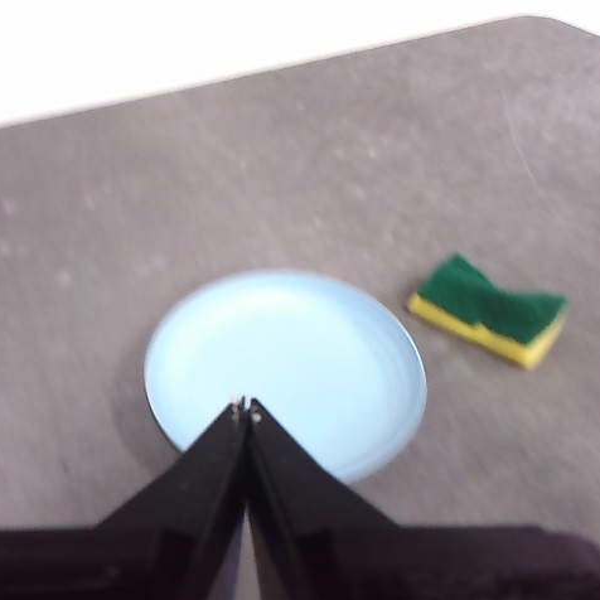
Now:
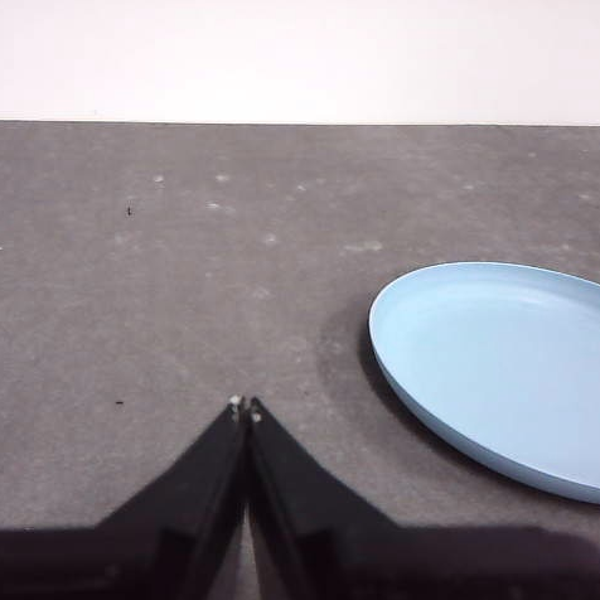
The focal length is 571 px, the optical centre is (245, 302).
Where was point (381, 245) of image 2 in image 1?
[165, 260]
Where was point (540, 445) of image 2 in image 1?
hidden
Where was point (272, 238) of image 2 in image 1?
[66, 277]
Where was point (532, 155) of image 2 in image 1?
[299, 107]
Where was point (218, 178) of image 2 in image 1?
[6, 209]
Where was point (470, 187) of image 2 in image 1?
[244, 163]
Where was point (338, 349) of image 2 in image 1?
[130, 394]
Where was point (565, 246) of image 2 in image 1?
[317, 222]
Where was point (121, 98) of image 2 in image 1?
out of view
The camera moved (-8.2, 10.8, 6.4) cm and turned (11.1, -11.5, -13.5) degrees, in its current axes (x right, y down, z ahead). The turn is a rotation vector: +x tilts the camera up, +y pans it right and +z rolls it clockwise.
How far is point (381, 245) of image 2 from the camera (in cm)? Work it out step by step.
Match in image 1: (165, 260)
Lens distortion: small
Corrected for the turn = (165, 260) rotated by (-11.1, 11.5, 13.5) degrees = (278, 366)
Disparity in y = 366 - 245 = 121 px
Pixels from centre = 366 - 302 = 64 px
Depth = (focal length · move down - pixels from centre · move ahead) / disparity = (571 · 10.8 - 64 · 6.4) / 121 = (6166.8 - 409.6) / 121 = 5757.2 / 121 = 47.6 cm
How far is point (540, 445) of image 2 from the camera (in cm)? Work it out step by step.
Match in image 1: hidden, so can't triangulate
Estimated depth ≈ 28.4 cm
